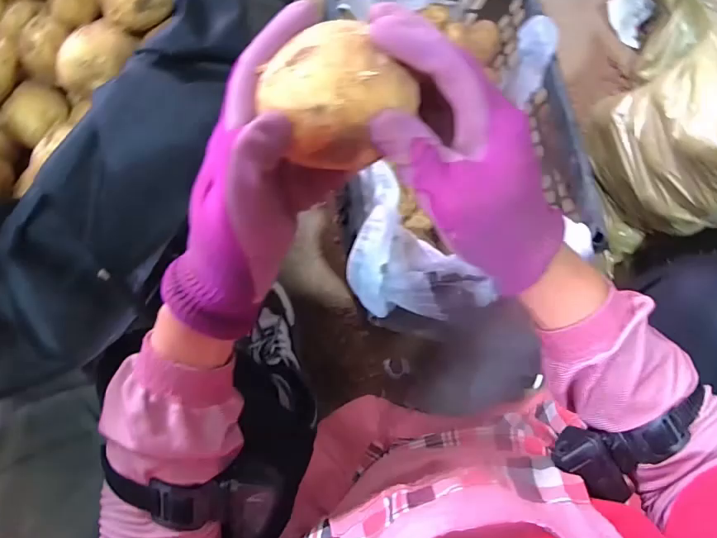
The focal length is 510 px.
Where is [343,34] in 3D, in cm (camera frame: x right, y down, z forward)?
(-1.2, -11.1, 22.7)

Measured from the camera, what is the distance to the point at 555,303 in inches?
10.89

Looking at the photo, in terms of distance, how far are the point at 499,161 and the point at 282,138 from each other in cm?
10.7

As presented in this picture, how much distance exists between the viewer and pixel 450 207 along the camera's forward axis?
248 mm

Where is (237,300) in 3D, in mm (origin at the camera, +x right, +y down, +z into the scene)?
(-62, 16, 255)

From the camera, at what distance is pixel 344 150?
25.3cm

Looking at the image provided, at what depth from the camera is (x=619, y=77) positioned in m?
0.971

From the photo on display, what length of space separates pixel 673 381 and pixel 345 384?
2.131 ft

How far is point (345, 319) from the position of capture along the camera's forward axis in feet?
2.788

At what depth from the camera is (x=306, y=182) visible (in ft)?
0.965

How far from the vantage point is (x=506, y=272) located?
25.7cm

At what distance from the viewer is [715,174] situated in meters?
0.525

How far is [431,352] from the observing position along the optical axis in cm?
81.0

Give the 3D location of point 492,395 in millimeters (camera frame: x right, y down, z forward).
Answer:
(214, 212, 802)
